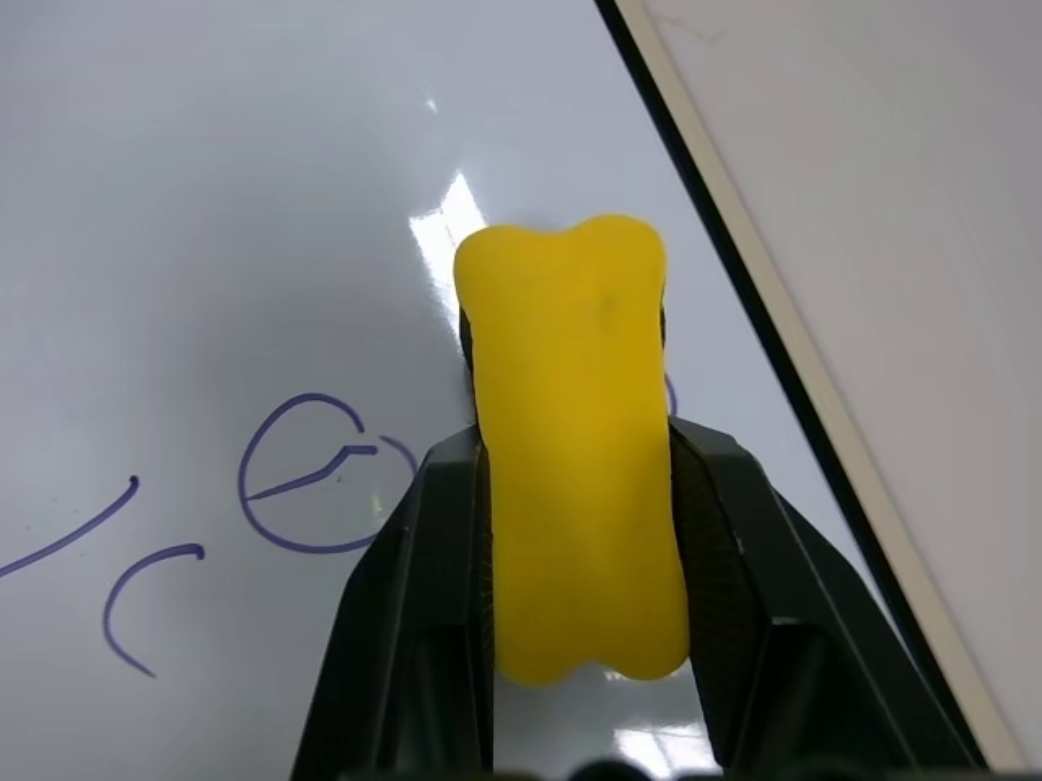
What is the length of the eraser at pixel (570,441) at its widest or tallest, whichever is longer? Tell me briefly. close to 62 mm
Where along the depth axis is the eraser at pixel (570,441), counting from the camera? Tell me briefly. Close to 89 mm.
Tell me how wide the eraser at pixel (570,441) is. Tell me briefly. Around 25 mm, I'd say.
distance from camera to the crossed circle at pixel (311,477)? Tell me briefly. Estimated at 125 mm.
